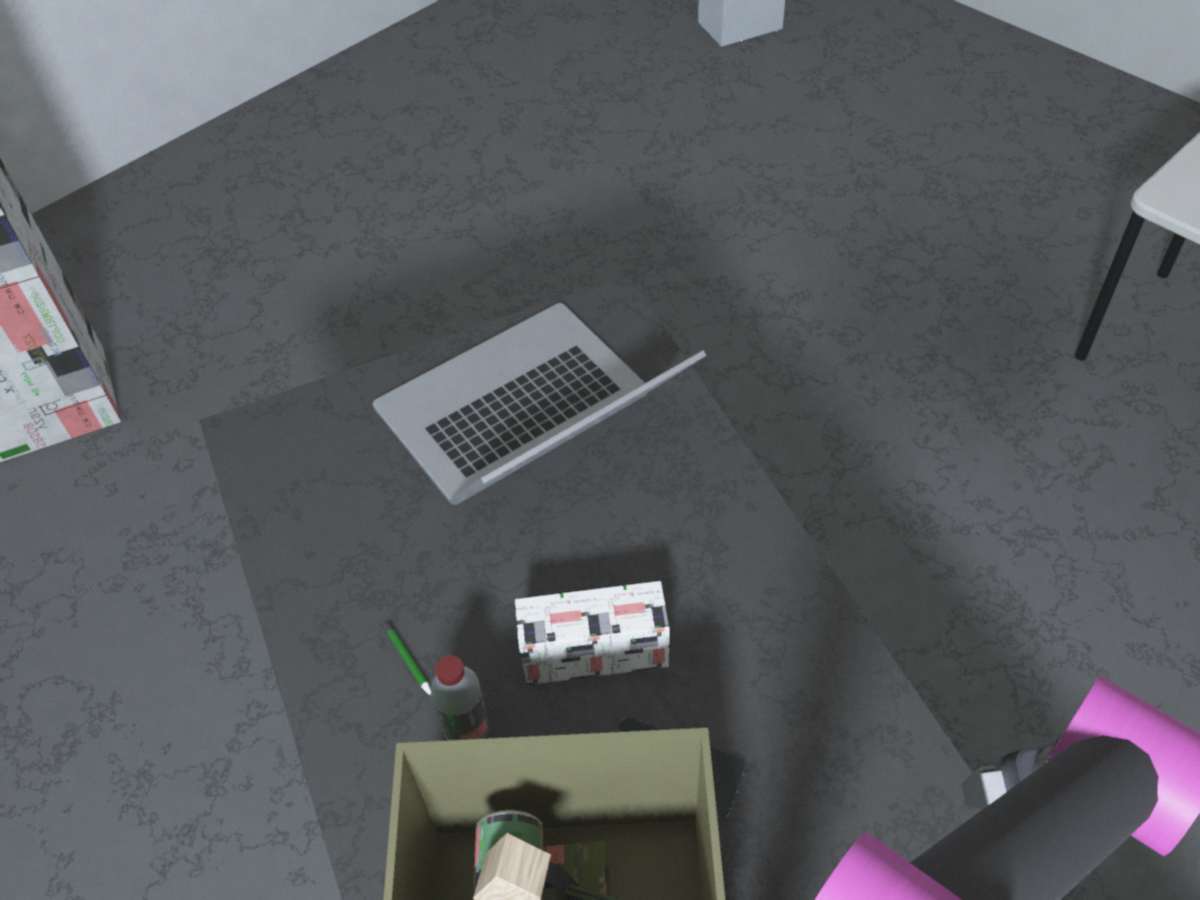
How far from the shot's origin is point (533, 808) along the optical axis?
1.228 meters

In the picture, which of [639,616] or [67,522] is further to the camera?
[67,522]

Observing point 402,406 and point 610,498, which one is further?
point 402,406

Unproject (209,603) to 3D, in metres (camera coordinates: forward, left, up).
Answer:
(2.359, 0.800, -0.314)

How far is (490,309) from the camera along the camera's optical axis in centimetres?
286.6

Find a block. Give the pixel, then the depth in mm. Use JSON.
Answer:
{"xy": [512, 871], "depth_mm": 1031}

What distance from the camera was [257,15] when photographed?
131.54 inches

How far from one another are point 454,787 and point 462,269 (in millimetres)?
1970

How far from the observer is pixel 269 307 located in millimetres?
2902

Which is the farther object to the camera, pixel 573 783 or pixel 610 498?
pixel 610 498

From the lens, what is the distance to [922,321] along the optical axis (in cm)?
278.0

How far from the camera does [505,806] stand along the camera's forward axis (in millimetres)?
1221

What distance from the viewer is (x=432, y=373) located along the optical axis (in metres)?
1.696

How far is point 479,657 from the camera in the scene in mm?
1411

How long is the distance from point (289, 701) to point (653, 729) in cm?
43.9

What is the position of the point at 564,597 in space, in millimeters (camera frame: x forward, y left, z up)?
(1350, 42, -173)

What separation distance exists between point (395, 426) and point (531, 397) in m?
0.198

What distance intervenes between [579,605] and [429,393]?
477 millimetres

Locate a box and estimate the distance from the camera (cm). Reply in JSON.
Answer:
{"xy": [593, 633], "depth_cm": 131.9}
